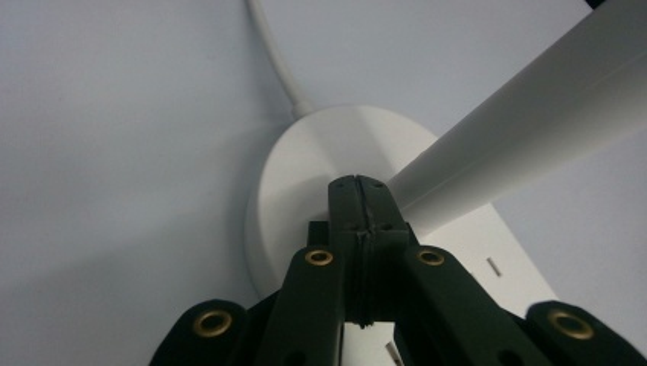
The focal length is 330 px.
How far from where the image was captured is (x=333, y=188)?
0.103 metres

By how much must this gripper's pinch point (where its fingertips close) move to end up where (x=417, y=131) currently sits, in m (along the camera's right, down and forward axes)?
(0.032, -0.030, 0.034)

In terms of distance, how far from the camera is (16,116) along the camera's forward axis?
0.118 meters

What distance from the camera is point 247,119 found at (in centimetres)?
15.4

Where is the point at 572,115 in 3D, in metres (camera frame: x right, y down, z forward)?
(0.045, -0.012, 0.060)

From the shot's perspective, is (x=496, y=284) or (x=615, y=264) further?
(x=615, y=264)

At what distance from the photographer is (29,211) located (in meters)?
0.107

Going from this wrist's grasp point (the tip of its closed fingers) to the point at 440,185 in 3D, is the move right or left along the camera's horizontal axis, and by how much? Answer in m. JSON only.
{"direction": "right", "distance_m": 0.020}

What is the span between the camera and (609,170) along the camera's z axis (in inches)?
10.30

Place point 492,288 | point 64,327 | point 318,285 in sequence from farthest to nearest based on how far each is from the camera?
point 492,288
point 64,327
point 318,285

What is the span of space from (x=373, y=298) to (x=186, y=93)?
0.122 m

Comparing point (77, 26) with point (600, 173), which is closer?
point (77, 26)

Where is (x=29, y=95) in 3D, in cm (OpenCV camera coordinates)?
(-11.0, -3.3, 12.3)

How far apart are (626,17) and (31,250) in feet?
0.510

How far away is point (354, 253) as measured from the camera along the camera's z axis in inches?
2.97

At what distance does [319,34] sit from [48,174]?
0.508ft

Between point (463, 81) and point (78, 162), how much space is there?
0.233 metres

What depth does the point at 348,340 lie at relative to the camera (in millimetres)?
84

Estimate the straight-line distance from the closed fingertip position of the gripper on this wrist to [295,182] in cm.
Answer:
2.1

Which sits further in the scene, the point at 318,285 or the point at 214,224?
the point at 214,224

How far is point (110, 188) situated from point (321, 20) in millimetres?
156

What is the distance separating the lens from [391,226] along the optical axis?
0.248 ft

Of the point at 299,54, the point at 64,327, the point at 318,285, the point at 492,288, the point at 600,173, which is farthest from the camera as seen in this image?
the point at 600,173

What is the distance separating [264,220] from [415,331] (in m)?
0.056

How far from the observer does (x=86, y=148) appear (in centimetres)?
12.2

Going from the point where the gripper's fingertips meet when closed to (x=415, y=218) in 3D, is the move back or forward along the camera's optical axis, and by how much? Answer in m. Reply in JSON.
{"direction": "back", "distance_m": 0.026}

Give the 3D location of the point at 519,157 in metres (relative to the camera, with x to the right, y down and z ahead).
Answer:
(0.042, -0.005, 0.071)
